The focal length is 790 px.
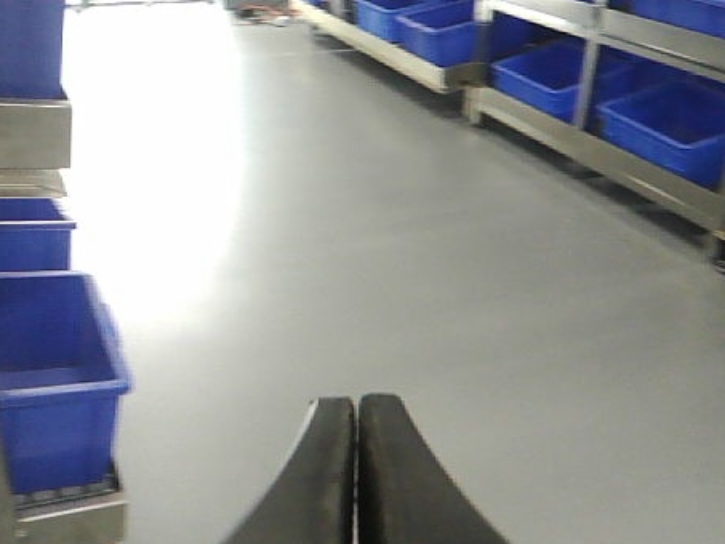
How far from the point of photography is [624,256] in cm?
228.5

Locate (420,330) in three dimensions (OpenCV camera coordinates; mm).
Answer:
(140, 141, 1924)

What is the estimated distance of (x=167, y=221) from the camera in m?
2.425

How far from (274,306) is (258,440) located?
0.508 metres

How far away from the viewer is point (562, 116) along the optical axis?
2.822m

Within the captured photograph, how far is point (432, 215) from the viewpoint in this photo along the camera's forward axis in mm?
2511

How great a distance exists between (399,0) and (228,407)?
9.264ft

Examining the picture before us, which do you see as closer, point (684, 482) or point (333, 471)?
point (333, 471)

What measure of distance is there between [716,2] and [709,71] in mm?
181

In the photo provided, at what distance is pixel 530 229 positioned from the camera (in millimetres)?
2432

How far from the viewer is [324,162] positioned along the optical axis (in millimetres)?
2889

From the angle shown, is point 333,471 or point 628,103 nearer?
point 333,471

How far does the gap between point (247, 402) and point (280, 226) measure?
0.858 meters

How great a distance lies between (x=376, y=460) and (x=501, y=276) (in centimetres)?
211.4

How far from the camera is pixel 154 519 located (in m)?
1.376

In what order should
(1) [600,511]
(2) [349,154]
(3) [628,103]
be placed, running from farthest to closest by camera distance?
(2) [349,154] > (3) [628,103] > (1) [600,511]

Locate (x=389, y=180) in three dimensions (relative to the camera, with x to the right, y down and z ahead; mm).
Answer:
(95, -324, 2768)

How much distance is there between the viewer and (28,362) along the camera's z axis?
4.508 feet

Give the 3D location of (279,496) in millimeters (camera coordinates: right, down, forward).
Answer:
(-9, 25, 87)

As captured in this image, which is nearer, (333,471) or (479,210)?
(333,471)

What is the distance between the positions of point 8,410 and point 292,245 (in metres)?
1.295

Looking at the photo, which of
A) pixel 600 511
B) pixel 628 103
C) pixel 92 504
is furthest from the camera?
pixel 628 103

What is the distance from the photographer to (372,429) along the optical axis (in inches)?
4.09
